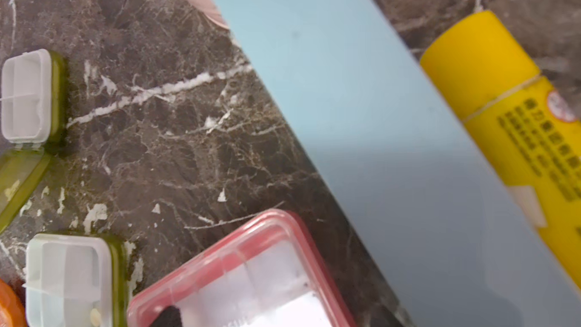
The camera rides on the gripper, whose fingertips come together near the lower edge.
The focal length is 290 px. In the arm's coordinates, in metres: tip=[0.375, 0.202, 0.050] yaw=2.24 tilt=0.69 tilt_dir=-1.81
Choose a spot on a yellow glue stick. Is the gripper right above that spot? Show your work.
Yellow glue stick: pixel (553, 176)
Going straight down, the gripper lands at: (304, 292)
Gap right in the picture ≈ 0.076 m
Gap up in the picture ≈ 0.046 m
Picture right, in the arm's axes = (cos(yaw), sin(yaw)) = (cos(2.24), sin(2.24)) = (-0.620, 0.784)
Picture up, in the arm's axes = (-sin(yaw), cos(yaw)) = (-0.784, -0.620)
Move = gap right × picture right + gap up × picture up = 0.076 × (-0.620, 0.784) + 0.046 × (-0.784, -0.620) = (-0.083, 0.031) m
New position = tip + move = (0.375, 0.202) + (-0.083, 0.031) = (0.292, 0.233) m
Distance to move = √((-0.083)² + 0.031²) = 0.089 m
Lined up (within 0.02 m)? 0.089 ≥ 0.02, so no
